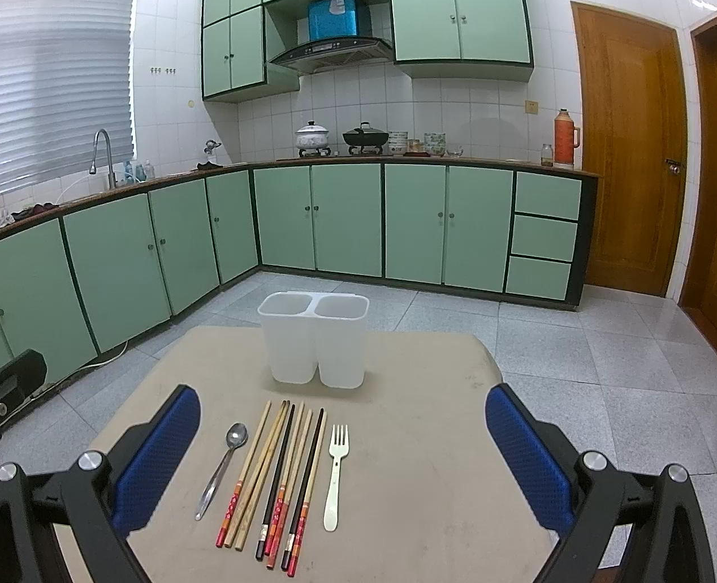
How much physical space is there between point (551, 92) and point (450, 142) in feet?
2.71

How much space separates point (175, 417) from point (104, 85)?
244.1cm

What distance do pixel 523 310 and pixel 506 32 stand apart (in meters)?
1.57

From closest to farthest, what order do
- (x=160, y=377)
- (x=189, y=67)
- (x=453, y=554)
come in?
(x=453, y=554) < (x=160, y=377) < (x=189, y=67)

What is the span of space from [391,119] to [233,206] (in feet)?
4.08

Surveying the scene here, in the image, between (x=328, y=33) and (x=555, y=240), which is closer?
(x=555, y=240)

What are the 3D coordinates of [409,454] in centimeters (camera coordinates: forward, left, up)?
(38.3, -6.3, -19.5)

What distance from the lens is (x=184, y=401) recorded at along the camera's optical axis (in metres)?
0.10

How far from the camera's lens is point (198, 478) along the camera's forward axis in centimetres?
33.6

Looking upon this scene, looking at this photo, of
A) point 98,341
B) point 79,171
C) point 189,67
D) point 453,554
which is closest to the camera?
point 453,554

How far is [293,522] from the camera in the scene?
29.2cm

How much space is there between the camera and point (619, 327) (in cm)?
156.8

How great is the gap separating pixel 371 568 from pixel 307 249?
2140mm

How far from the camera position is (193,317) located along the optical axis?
5.999 ft

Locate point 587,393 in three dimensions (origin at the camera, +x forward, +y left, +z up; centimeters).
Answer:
(113.7, -92.7, -40.4)

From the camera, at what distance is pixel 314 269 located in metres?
2.32

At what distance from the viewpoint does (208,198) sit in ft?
6.23

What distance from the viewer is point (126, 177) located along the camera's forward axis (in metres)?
1.78

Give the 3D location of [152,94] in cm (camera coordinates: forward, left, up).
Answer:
(181.9, 140.8, 137.3)

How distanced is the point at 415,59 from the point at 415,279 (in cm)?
131.3

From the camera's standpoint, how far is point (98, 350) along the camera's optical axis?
4.305ft

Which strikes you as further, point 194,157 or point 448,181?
point 194,157

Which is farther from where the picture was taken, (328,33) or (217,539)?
(328,33)
